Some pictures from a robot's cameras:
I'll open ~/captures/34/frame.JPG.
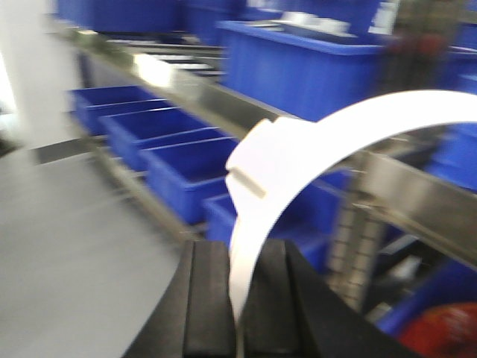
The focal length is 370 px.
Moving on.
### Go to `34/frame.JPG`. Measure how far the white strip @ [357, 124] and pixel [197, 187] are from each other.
Around 1.18 m, point to point.

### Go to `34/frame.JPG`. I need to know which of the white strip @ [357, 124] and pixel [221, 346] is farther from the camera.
the white strip @ [357, 124]

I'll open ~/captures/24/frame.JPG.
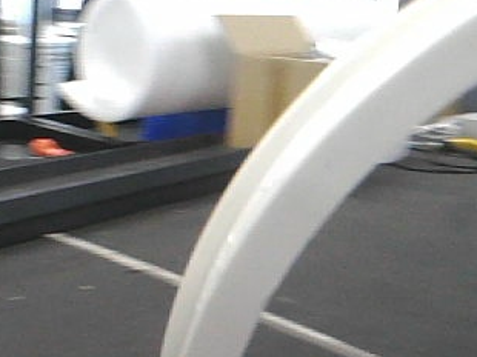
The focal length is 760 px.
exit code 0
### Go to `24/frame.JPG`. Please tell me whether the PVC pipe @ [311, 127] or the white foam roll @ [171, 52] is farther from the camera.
The white foam roll, I'd say.

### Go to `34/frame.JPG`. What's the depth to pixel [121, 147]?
Maybe 1.65 m.

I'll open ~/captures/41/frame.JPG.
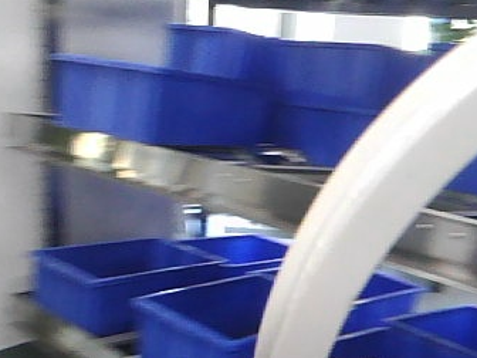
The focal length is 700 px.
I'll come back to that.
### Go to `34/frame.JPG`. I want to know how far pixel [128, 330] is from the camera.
That's 1.31 m.

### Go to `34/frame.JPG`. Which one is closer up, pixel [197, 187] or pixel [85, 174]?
That's pixel [197, 187].

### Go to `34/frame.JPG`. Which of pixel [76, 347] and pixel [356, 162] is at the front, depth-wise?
That's pixel [356, 162].

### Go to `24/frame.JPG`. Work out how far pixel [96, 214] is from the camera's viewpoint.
That's 1.36 m.

